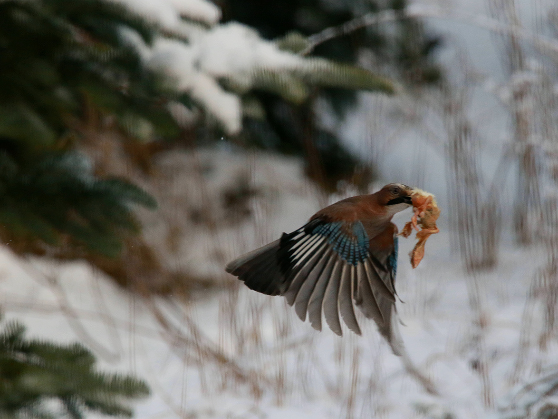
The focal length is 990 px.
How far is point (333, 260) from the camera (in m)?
1.458
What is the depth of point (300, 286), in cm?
141.1
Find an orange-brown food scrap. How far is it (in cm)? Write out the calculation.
Position in the image: (424, 221)
Endpoints: (414, 267), (426, 192)
Size in the image = sqrt((426 - 414)^2 + (267 - 192)^2) = 76 px
Physical size ≈ 10.0 cm
Depth = focal length * physical size / size in the image = 990 * 10.0 / 76 = 130.3 cm
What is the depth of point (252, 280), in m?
1.333
